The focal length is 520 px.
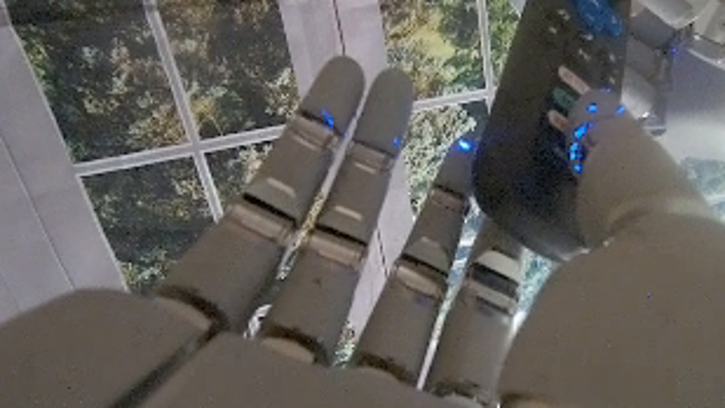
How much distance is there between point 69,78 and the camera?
56.8 cm

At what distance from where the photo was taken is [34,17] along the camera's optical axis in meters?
0.549

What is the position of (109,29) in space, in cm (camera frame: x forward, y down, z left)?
(55.8, -14.8, 22.8)

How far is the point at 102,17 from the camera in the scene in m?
0.554

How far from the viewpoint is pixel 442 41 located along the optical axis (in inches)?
23.23

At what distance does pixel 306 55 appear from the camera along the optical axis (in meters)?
0.580

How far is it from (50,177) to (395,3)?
1.256ft

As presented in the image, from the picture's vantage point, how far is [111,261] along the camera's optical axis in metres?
0.629

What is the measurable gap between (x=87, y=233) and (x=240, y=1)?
0.277 meters

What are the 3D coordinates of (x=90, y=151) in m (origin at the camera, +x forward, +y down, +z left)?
(0.590, -0.046, 0.262)

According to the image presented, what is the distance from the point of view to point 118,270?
0.633 m

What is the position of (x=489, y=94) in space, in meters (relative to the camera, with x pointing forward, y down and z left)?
(0.614, -0.119, -0.153)

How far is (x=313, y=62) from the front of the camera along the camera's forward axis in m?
0.583

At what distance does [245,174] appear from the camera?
613mm
